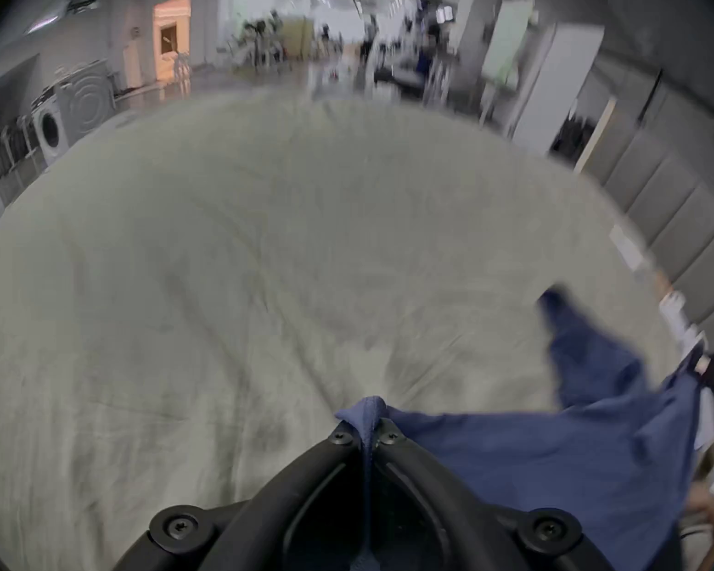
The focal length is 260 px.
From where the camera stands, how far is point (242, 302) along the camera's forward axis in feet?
0.57

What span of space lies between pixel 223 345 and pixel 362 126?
451mm

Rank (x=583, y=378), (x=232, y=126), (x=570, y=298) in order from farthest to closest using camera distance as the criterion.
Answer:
(x=232, y=126)
(x=570, y=298)
(x=583, y=378)

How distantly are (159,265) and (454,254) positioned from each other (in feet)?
0.89

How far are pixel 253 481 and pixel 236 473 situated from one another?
1.0cm

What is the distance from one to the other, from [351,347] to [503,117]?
13.516 ft

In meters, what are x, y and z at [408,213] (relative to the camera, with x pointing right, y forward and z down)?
(0.056, 0.277, -0.079)

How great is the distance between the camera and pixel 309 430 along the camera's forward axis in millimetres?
133

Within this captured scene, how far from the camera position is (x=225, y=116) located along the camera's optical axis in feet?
1.37

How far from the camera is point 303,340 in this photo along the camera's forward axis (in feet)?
0.55

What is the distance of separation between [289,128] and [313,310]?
1.180 feet

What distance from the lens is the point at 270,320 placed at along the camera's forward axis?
0.562 feet

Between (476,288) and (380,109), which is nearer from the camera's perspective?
(476,288)

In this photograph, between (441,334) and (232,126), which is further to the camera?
(232,126)

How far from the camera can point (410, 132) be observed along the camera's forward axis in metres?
0.47

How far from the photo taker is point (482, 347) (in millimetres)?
190

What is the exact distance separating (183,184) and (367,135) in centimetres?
30.5

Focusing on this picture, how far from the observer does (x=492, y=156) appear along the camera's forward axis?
50.3 centimetres

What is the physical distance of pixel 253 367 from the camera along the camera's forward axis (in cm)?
14.9

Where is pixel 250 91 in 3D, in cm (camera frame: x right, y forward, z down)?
(-30.0, 57.5, -55.4)

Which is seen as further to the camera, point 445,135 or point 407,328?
point 445,135

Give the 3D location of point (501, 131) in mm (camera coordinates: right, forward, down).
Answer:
(1941, 2859, -2167)

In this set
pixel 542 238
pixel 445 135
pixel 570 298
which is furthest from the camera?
pixel 445 135
